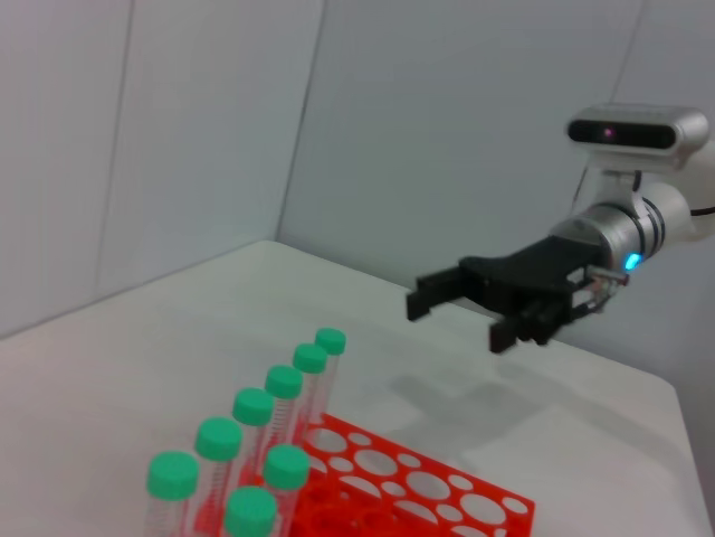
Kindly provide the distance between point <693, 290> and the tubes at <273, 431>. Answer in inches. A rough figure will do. Approximately 27 in.
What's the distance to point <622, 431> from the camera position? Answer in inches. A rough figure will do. It's 27 in away.
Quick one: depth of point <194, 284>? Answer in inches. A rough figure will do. 30 in.
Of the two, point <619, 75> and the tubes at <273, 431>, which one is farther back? Point <619, 75>.
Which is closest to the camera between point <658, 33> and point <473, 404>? Going with point <473, 404>.
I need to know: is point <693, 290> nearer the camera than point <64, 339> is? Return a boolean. False
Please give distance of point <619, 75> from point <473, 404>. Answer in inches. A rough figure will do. 18 in
